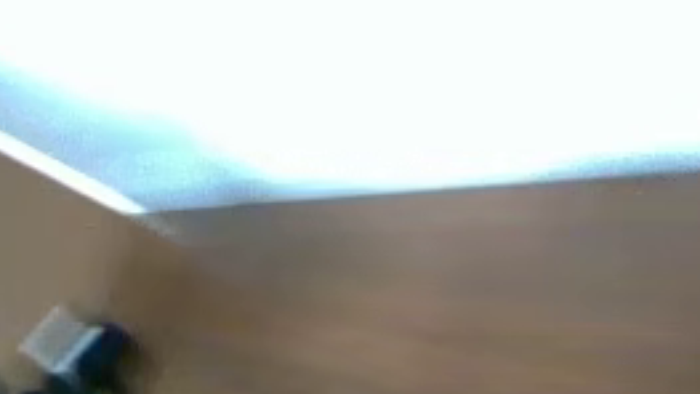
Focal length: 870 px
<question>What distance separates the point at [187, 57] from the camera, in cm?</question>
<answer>It's about 60.1 cm away.</answer>
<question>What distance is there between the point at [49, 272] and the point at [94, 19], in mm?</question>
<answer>The distance is about 543 mm.</answer>
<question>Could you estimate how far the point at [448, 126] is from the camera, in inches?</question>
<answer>Maybe 20.9 in.</answer>
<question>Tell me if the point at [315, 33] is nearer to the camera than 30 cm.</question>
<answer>no</answer>
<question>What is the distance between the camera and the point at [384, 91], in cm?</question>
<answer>Estimated at 52.4 cm.</answer>
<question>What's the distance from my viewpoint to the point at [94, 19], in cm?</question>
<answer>61.0 cm or so.</answer>
